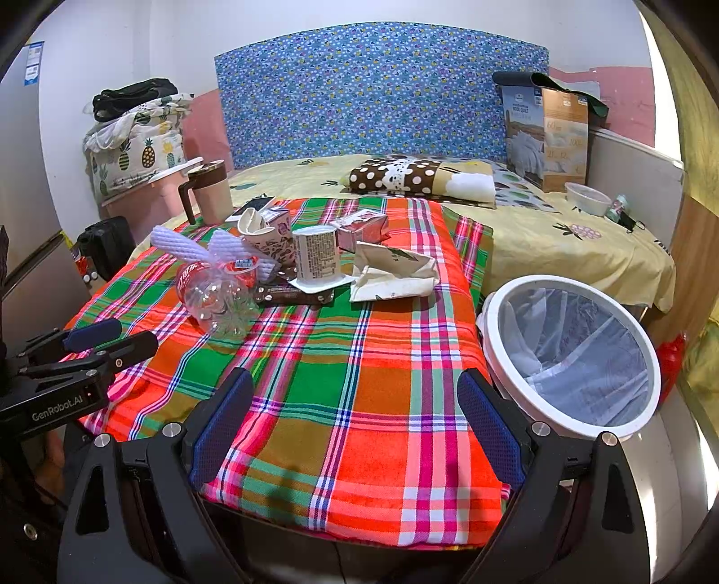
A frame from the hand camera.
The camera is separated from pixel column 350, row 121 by 1.28 meters.
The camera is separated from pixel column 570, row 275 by 0.57 meters.
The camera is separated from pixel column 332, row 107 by 1.24 meters.
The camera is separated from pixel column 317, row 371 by 0.22 meters.
